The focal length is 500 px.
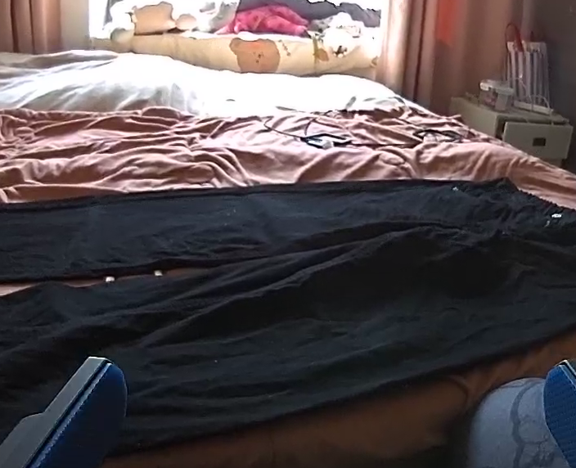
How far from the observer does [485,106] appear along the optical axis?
1856 mm

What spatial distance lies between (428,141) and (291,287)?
69.7 centimetres

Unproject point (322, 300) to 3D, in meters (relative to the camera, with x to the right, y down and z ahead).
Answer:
(0.035, 0.069, 0.517)

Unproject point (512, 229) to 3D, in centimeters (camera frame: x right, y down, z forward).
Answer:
(32.2, -0.5, 67.7)

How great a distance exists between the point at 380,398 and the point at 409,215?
39.2cm

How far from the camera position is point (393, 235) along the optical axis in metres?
0.591

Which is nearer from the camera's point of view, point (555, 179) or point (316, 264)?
point (316, 264)

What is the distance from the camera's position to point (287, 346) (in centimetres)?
45.4

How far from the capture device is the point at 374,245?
22.79 inches

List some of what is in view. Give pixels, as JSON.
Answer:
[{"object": "brown bedspread", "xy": [129, 146]}]

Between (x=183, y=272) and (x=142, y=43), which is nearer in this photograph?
(x=183, y=272)

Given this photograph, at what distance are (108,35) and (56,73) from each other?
435 mm

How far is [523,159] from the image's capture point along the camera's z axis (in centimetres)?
96.3

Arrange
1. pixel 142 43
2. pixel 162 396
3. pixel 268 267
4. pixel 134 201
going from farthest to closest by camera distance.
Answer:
pixel 142 43, pixel 134 201, pixel 268 267, pixel 162 396

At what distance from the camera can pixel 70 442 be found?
85mm

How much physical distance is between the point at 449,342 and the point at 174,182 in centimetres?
55.7

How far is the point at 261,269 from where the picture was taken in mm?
542

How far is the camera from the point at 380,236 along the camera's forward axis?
59.4 cm
